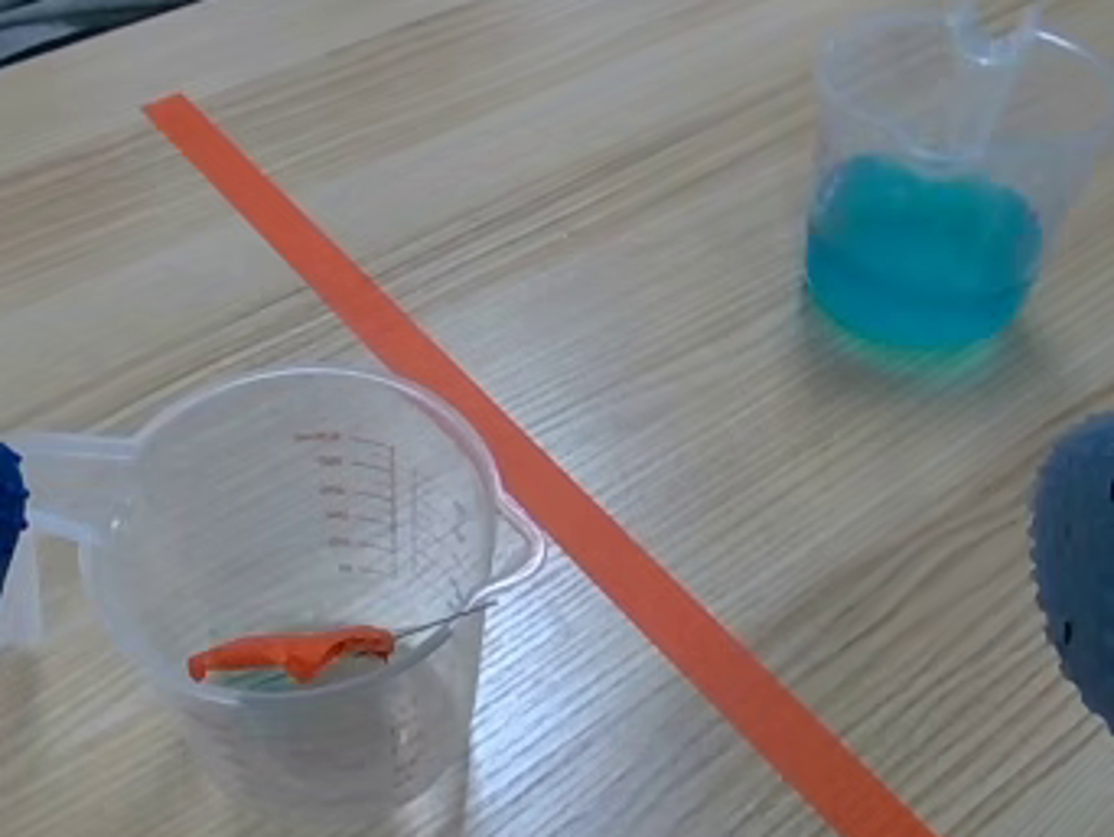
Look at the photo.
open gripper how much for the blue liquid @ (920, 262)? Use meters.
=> About 0.074 meters
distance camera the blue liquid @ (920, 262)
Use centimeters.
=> About 40.6 centimeters
